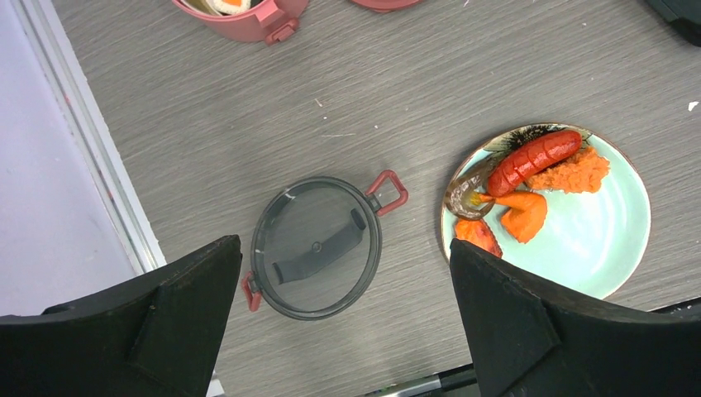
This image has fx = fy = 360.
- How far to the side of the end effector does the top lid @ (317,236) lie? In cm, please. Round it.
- 3 cm left
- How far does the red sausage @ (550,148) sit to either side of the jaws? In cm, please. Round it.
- 19 cm right
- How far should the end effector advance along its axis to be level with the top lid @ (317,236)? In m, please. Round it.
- About 0.14 m
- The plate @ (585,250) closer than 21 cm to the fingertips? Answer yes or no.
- No
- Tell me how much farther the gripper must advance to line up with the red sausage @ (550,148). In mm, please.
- About 164 mm
